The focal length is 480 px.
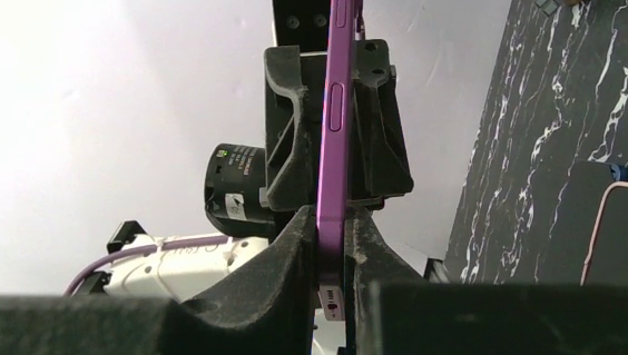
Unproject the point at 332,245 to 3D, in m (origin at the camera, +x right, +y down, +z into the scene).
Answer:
(0.005, 0.018, 0.129)

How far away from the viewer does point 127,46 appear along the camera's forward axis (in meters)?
0.812

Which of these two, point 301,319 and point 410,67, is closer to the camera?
point 301,319

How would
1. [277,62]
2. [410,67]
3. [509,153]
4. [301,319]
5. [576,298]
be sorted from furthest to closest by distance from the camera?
[410,67] → [509,153] → [277,62] → [301,319] → [576,298]

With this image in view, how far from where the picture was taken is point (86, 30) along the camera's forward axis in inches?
31.97

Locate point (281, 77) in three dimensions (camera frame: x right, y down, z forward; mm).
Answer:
(-17, -54, 260)

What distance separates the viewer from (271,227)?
1.227 feet

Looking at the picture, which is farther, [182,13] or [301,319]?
[182,13]

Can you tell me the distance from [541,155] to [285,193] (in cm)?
34.8

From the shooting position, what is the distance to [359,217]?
131 mm

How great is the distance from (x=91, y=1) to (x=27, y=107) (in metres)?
0.205

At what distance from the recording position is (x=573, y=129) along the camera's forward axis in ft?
1.375

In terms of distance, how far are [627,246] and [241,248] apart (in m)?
0.291

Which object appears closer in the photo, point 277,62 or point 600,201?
point 277,62

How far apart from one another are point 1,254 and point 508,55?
2.912ft

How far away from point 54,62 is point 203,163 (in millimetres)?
292

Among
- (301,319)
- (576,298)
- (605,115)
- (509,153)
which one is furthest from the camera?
(509,153)

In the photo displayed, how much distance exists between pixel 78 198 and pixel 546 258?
741mm

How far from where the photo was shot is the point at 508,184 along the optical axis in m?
0.555

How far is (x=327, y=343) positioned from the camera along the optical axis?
0.494 meters

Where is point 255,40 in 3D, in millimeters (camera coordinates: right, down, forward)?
(-95, -226, 799)

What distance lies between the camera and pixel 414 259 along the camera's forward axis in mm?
834

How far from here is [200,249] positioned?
0.441 m
